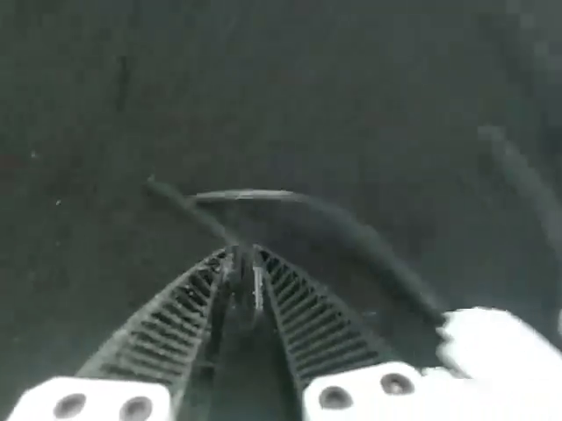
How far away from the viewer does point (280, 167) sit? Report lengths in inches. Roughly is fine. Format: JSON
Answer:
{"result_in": 7}
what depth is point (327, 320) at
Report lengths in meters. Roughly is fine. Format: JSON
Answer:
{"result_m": 0.10}
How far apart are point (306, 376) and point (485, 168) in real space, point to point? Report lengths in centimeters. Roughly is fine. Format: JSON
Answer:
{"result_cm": 17}
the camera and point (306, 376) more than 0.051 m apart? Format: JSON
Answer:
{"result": true}
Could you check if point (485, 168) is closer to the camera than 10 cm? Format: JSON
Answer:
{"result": false}
